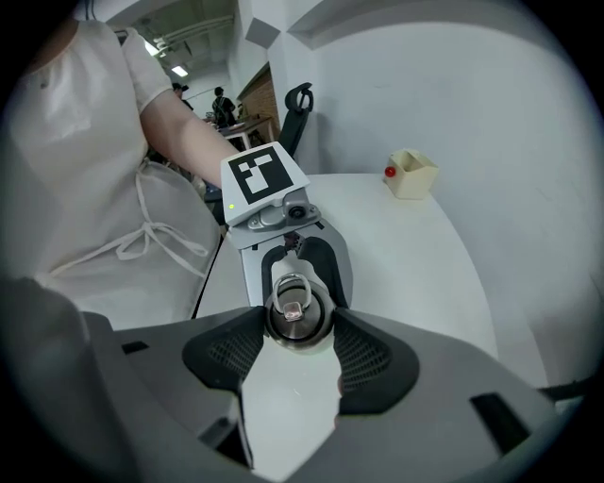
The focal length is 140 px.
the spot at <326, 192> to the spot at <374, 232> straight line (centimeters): 19
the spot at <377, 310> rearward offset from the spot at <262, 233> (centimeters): 5
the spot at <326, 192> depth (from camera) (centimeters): 41
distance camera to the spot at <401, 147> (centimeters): 49
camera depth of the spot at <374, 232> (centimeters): 31
